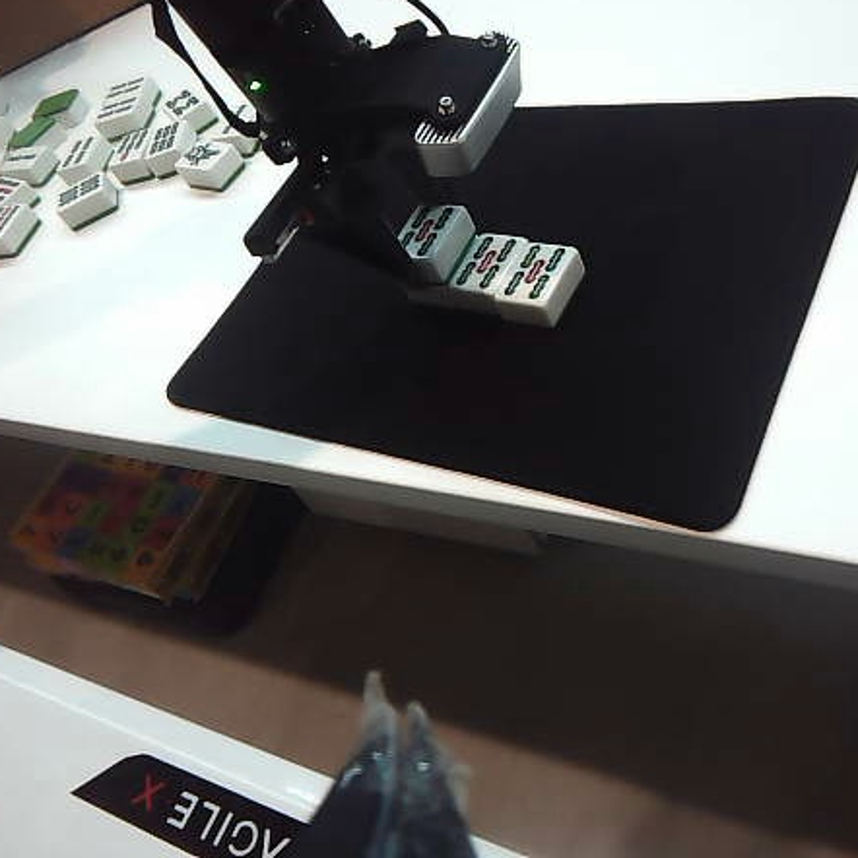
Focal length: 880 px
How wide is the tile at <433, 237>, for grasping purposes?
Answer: Around 3.6cm across.
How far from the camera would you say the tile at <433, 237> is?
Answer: Roughly 48.8cm.
